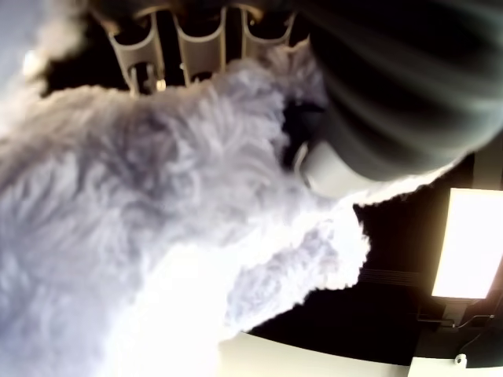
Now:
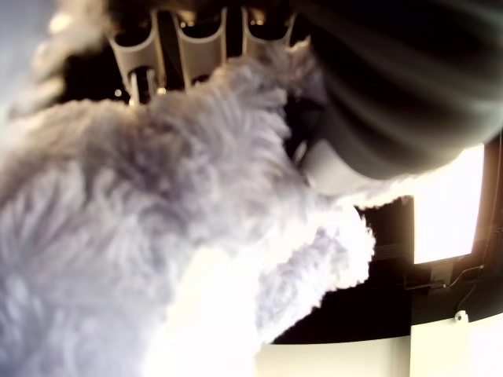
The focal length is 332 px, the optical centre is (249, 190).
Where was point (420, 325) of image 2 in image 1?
[422, 359]
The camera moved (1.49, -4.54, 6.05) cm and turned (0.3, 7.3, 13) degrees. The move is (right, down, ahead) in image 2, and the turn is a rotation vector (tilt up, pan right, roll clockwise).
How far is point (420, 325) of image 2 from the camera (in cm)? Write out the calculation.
Same point in image 1: (422, 359)
Lens distortion: too large to triangulate
Depth ≈ 295.0 cm
